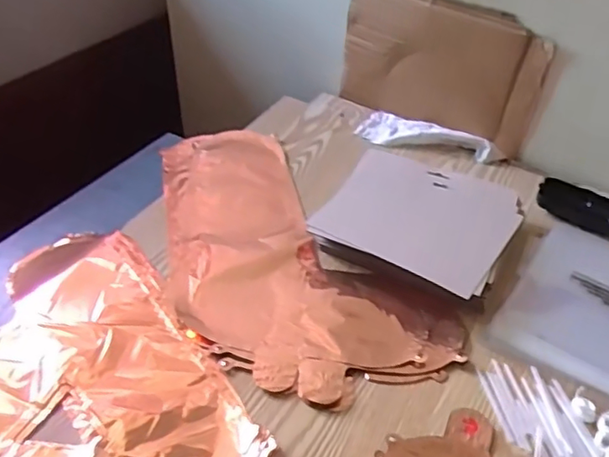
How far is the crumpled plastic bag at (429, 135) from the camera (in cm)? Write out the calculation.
Edge pixels: (359, 124), (503, 155)
Actual span ≈ 20.3 cm
Span in the image = √((503 - 359)² + (155 - 124)²) = 147 px
Focal length ≈ 580 px
Depth = focal length · actual span / span in the image = 580 · 20.3 / 147 = 80.1 cm
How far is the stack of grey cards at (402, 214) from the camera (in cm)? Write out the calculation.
Edge pixels: (343, 182), (504, 249)
Actual span ≈ 19.9 cm
Span in the image = √((504 - 343)² + (249 - 182)²) = 174 px
Depth = focal length · actual span / span in the image = 580 · 19.9 / 174 = 66.3 cm
